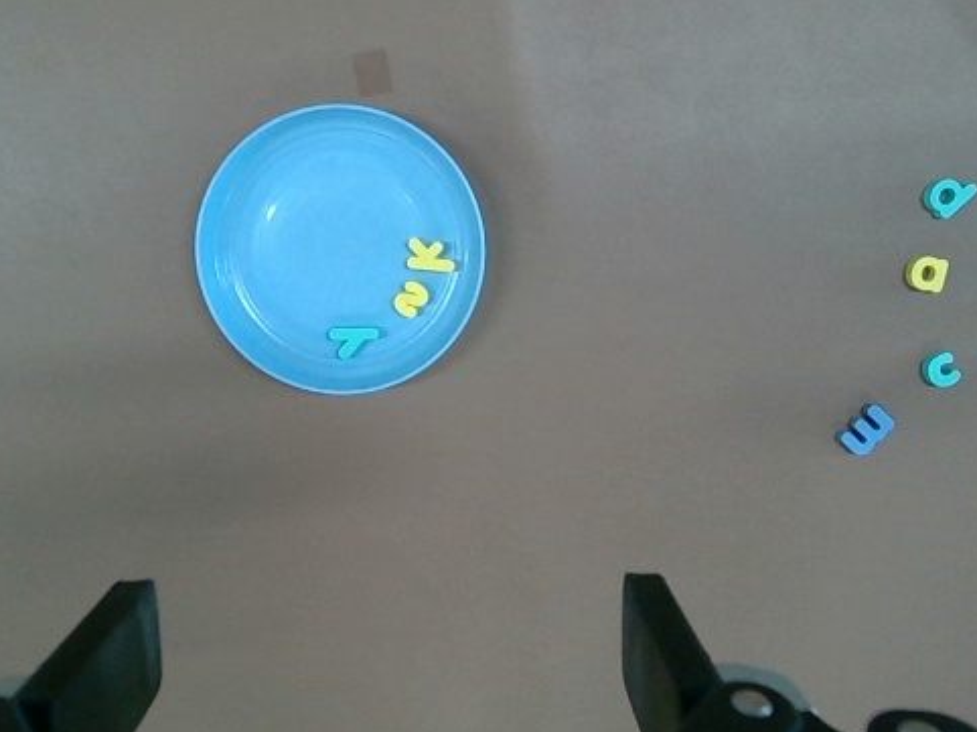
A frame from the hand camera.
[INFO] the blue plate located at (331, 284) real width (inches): 8
